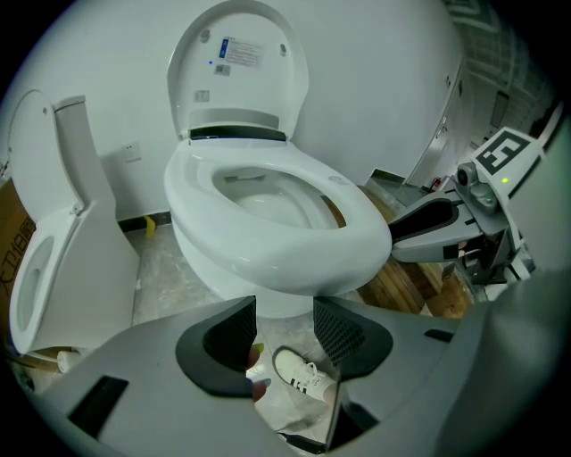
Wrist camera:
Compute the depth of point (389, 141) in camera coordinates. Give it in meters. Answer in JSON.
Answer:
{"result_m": 0.813}
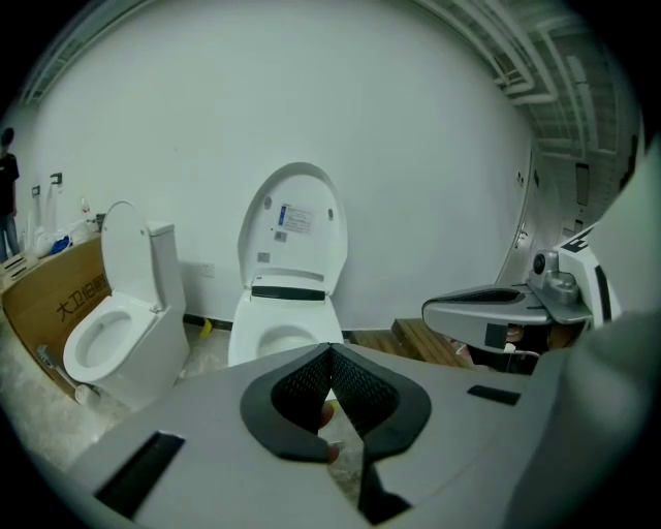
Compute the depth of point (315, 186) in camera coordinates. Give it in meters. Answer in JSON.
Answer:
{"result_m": 0.620}
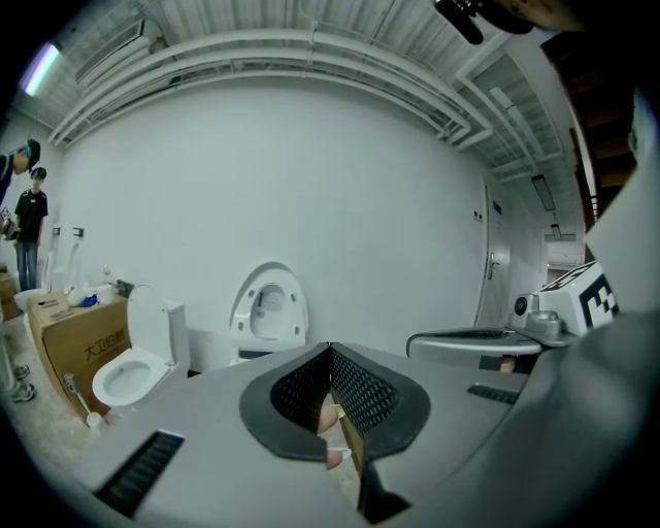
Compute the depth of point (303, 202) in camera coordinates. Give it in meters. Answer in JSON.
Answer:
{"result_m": 0.971}
